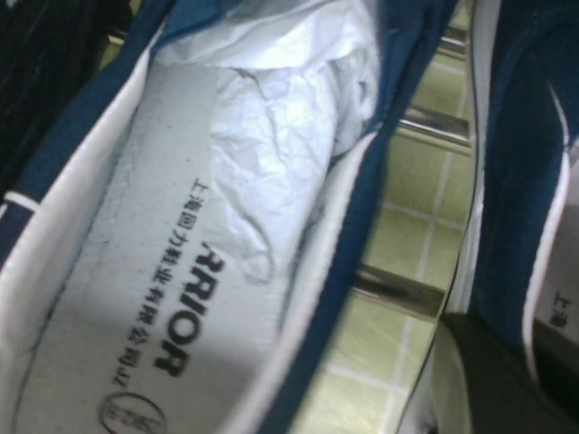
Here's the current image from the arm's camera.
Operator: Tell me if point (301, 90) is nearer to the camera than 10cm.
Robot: no
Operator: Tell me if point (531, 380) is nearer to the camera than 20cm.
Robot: yes
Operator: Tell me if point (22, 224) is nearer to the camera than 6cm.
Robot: no
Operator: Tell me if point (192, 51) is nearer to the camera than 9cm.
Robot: no
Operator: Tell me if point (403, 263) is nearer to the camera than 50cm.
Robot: yes
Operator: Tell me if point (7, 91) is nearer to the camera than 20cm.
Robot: yes
